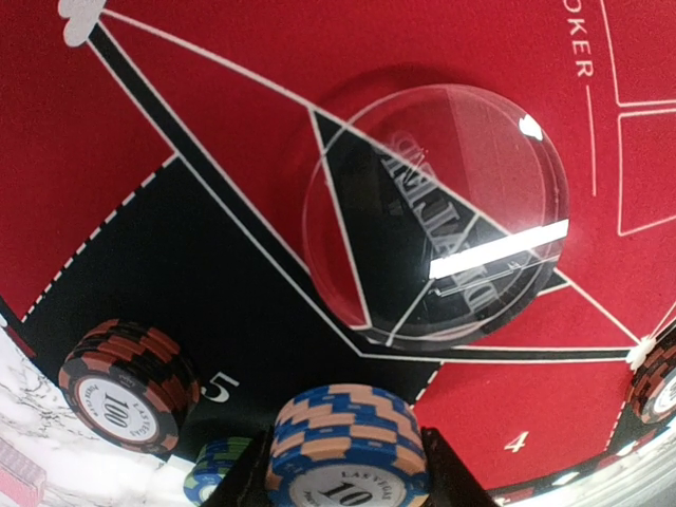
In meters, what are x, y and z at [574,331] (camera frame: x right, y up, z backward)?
(0.073, -0.022, -0.096)

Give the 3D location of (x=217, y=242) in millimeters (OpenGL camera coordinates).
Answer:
(-30, 4, -80)

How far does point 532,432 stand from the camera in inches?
4.61

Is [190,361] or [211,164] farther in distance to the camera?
[190,361]

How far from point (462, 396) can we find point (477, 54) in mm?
97

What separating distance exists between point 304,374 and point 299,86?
0.243ft

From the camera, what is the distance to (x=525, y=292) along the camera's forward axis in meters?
0.081

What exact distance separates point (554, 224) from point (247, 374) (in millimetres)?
91

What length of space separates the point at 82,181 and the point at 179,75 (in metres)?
0.037

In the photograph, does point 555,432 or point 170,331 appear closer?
point 170,331

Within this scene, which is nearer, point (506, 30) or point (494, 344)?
point (506, 30)

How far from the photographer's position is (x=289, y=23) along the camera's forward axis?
6.0cm

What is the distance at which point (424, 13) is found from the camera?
6.0cm

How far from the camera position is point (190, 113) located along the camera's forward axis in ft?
0.220

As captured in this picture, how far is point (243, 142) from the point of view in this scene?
7.0 centimetres

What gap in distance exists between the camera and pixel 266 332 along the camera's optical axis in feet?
0.297

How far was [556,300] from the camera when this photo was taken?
91 mm
